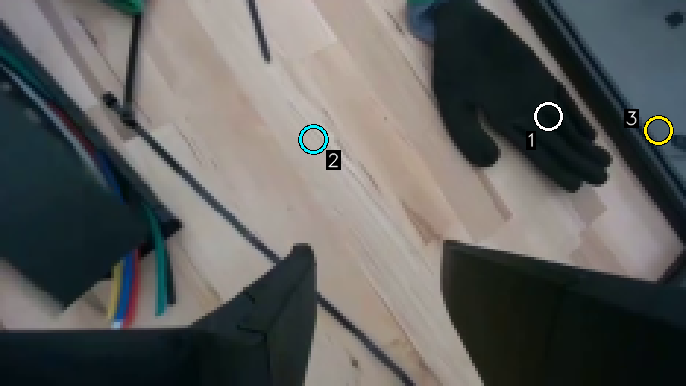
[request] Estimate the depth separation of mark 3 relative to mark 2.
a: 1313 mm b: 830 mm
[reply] a
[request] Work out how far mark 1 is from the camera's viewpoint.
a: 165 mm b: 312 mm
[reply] b
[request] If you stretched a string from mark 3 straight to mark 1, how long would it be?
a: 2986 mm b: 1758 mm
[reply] b
